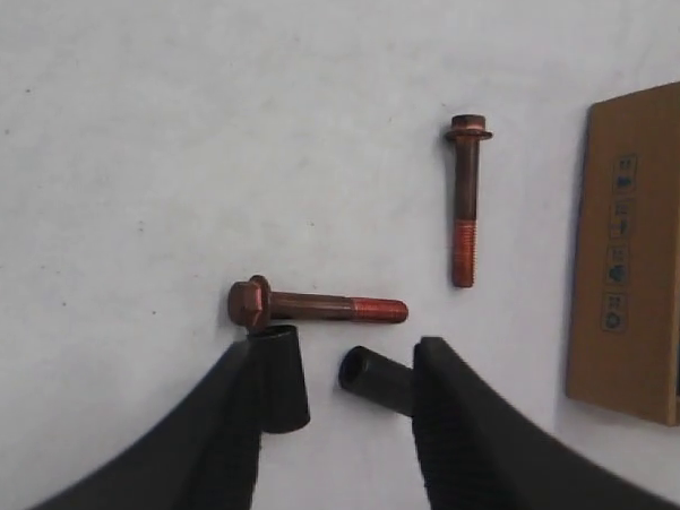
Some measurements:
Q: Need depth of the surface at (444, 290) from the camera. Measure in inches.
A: 10 in.
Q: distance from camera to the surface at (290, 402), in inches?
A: 8 in.
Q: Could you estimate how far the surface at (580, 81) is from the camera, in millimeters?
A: 289 mm.
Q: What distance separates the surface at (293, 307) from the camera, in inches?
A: 8 in.
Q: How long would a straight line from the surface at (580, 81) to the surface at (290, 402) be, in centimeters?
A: 22 cm.
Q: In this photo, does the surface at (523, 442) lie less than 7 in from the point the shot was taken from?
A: Yep.
